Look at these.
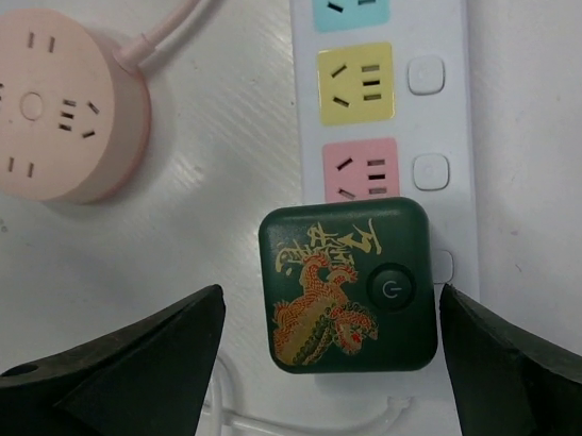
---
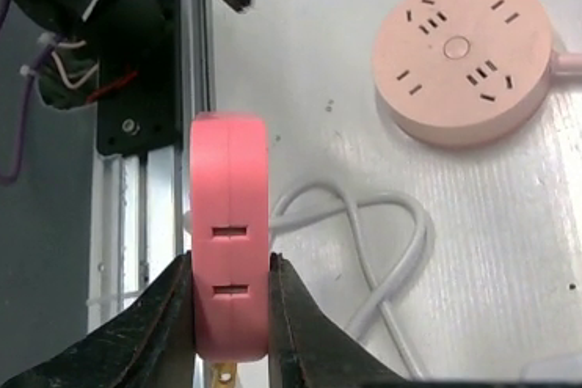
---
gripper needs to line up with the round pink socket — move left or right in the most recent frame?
Right
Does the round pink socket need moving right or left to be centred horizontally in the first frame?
Right
